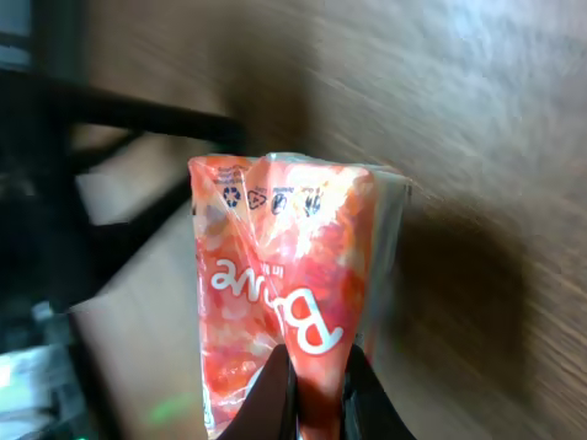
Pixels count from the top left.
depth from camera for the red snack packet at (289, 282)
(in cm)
8.4 cm

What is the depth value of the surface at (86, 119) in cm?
12.0 cm

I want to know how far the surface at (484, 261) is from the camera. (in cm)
9.8 cm

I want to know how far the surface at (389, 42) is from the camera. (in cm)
11.4 cm

